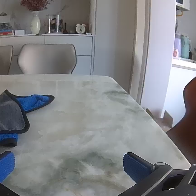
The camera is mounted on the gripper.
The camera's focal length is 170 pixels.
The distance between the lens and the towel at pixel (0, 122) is 0.27m.
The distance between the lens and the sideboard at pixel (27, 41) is 1.35m.
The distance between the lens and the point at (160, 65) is 1.36m.
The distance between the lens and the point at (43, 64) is 1.26m.
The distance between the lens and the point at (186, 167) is 0.24m.
